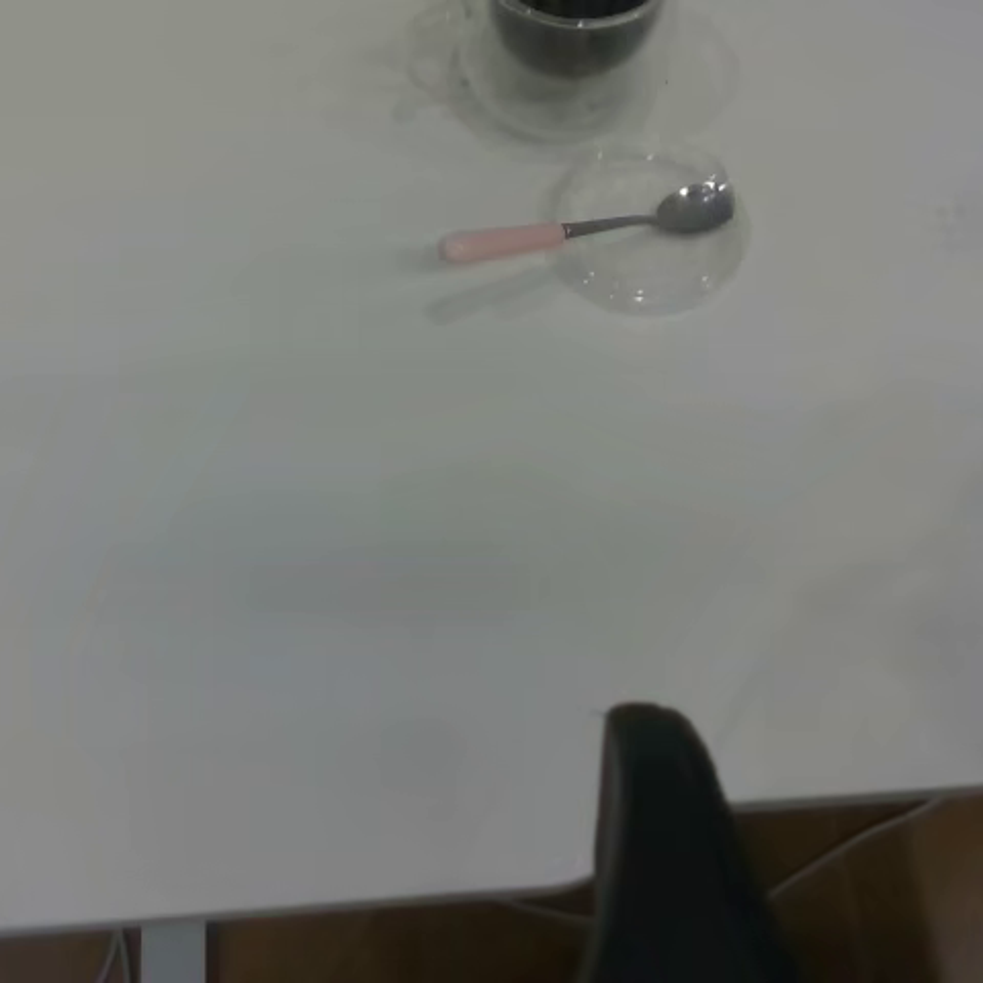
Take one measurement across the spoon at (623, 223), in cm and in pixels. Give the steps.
Actual span ≈ 13.2 cm
Edges: (447, 260), (734, 200)
Span in the image = √((734 - 447)² + (260 - 200)²) = 293 px
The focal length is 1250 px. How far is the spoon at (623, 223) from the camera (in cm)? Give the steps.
Distance = focal length × actual span / span in the image = 1250 × 13.2 / 293 = 56.3 cm
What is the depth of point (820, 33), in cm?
61.8
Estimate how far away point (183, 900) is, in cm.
45.0
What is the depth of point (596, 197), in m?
0.577
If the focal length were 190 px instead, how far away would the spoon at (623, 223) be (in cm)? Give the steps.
Distance = focal length × actual span / span in the image = 190 × 13.2 / 293 = 8.6 cm
